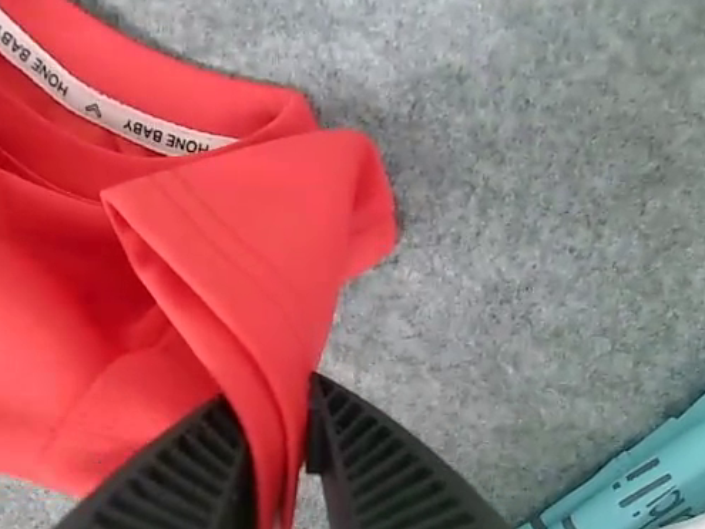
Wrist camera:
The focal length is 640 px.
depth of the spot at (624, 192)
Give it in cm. 20.3
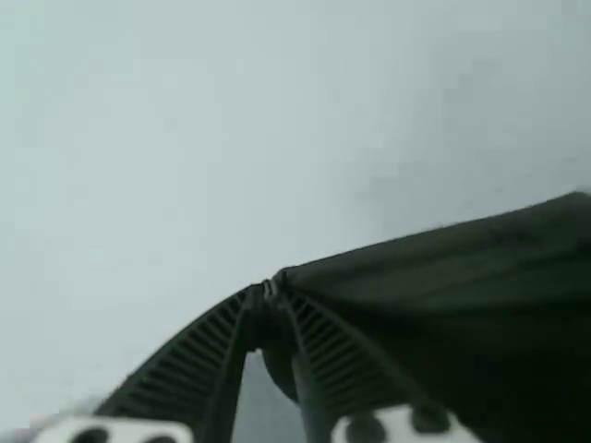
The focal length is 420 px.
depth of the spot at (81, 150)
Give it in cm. 30.4
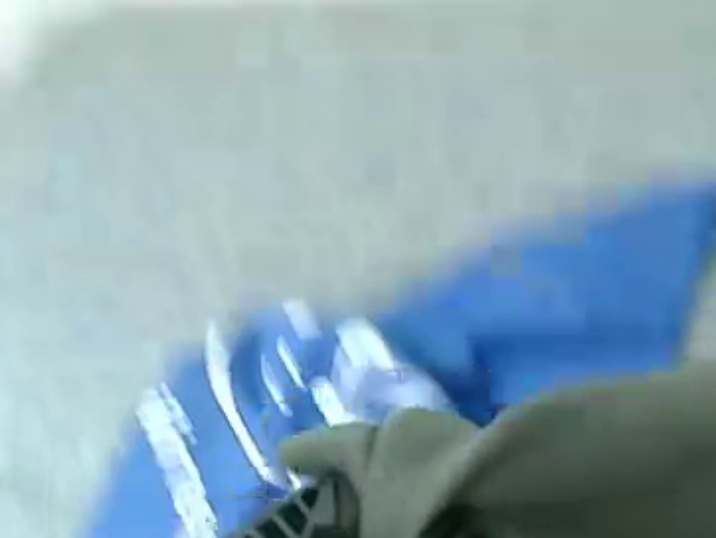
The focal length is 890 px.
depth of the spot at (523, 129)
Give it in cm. 42.6
